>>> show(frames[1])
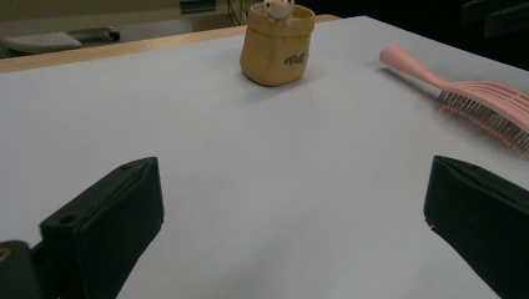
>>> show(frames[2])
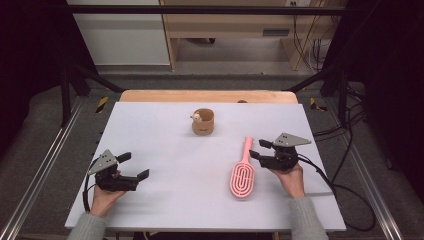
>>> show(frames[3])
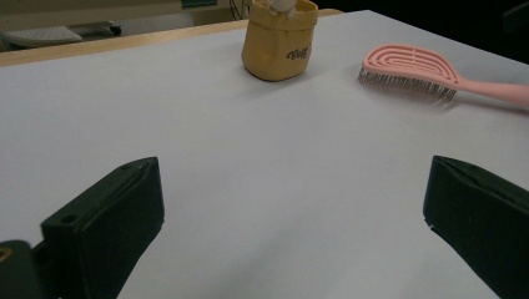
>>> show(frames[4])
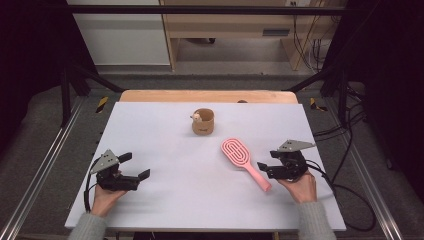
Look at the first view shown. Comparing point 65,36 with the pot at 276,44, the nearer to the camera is the pot at 276,44.
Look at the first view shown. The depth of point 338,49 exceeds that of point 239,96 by 15.3 cm.
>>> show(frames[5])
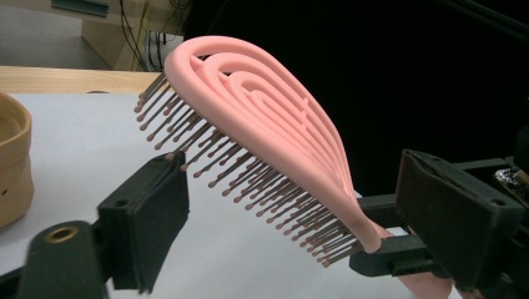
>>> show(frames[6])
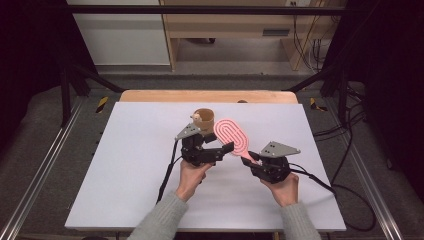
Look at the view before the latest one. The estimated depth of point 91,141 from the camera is 28.2 cm.
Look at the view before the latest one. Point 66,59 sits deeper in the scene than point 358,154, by 30.9 cm.
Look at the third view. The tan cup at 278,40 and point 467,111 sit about 23.9 cm from each other.
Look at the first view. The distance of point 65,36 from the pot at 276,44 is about 180.4 cm.
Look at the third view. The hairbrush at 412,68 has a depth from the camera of 31.8 cm.
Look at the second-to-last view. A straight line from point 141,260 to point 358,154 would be 117.9 cm long.
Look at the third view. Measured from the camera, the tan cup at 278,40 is 29.0 cm away.
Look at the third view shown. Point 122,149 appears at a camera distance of 21.2 cm.
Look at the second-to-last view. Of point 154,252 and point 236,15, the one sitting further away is point 236,15.
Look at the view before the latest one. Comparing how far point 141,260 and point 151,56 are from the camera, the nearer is point 141,260.
